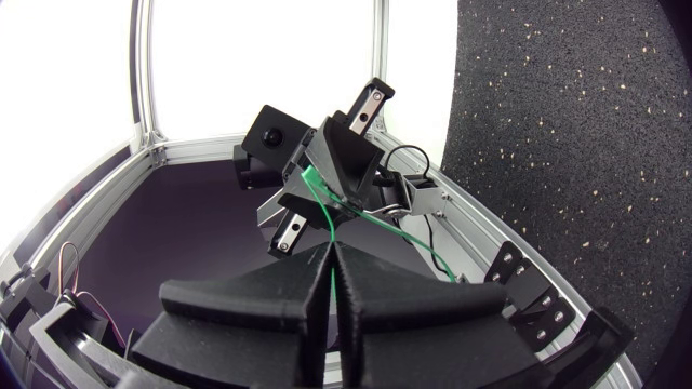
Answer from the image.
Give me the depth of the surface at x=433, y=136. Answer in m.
Roughly 0.507 meters.
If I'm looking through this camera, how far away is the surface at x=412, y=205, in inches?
That's 17.5 inches.
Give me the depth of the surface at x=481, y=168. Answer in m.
I'd estimate 0.355 meters.
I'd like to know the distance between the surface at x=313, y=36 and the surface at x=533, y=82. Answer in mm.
I'd say 625 millimeters.
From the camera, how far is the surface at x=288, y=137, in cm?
Approximately 19.9 centimeters.
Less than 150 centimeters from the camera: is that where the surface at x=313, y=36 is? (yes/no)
Yes
